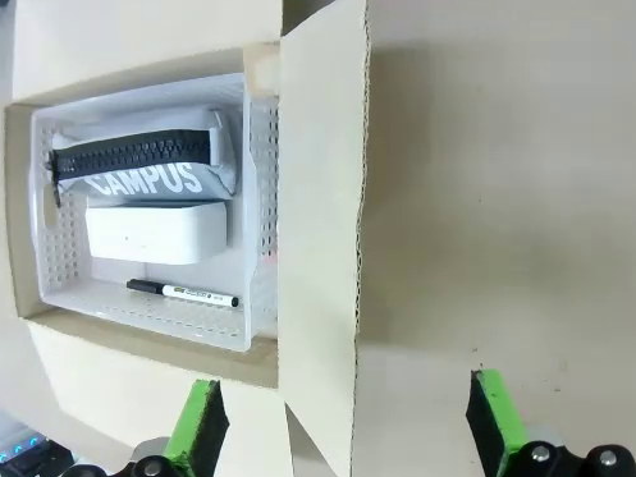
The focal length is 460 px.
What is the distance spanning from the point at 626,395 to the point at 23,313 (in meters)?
0.624

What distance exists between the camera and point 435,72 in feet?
1.079

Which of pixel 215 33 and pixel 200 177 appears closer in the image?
pixel 215 33

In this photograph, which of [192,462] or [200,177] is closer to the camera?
[192,462]

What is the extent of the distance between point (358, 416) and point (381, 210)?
0.605ft

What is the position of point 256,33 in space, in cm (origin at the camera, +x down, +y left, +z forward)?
(-13.4, 4.0, 28.0)

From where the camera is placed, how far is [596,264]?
0.316m

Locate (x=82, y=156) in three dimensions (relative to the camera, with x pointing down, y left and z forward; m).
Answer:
(-0.078, 0.219, 0.389)

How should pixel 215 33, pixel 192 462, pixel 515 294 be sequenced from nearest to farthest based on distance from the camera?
pixel 192 462 → pixel 215 33 → pixel 515 294

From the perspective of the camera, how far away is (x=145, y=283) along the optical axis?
0.441 meters

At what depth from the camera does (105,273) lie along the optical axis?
18.82 inches

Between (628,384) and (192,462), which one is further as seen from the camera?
(628,384)

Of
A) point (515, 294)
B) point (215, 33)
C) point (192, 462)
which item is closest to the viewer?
point (192, 462)

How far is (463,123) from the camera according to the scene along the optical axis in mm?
329

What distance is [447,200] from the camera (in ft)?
1.121

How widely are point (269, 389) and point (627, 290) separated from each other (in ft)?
0.970

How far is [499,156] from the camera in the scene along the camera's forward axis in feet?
1.068

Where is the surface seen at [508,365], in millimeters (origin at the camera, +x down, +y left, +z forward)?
(103, -156, 347)

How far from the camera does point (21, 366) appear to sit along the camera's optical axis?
1.695ft

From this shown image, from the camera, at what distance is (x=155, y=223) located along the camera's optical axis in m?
0.376

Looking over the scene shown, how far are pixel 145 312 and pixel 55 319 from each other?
13.4 cm

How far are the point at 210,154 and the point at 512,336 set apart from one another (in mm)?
283

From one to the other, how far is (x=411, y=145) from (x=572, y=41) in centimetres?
15.5
